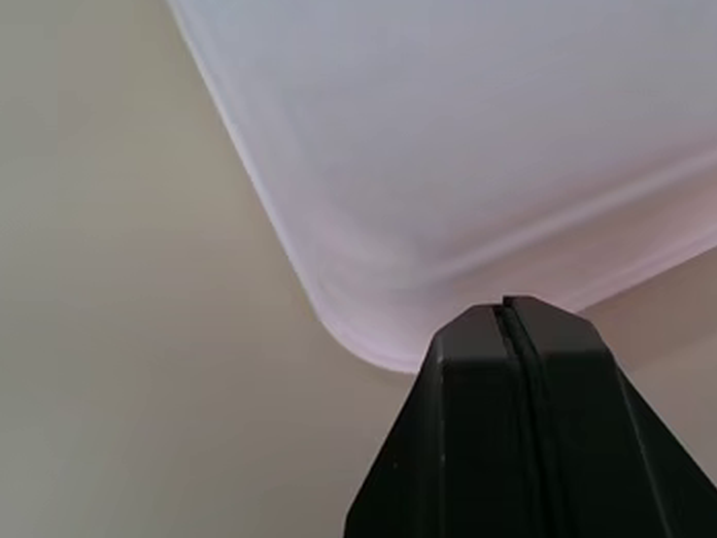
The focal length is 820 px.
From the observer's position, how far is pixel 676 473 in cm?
6.4

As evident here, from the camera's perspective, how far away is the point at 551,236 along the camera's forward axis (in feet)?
0.328

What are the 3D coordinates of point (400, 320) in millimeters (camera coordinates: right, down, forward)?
(6, 7, 104)

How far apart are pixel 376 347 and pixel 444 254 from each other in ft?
0.068

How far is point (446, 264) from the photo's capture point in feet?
0.319

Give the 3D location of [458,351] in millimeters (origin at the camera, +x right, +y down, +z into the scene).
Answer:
(9, 8, 74)

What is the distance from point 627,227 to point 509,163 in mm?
19

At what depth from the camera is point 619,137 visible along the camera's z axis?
103 mm

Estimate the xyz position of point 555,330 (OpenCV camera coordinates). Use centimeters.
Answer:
(1.9, 0.6, 7.7)

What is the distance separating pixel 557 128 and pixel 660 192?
0.052ft

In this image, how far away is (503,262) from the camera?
10.0 centimetres

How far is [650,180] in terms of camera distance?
0.101m

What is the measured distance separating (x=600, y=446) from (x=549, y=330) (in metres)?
0.016

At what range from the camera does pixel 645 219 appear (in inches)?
4.19

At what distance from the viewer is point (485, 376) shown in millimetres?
70

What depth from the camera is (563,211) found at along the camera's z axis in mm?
99
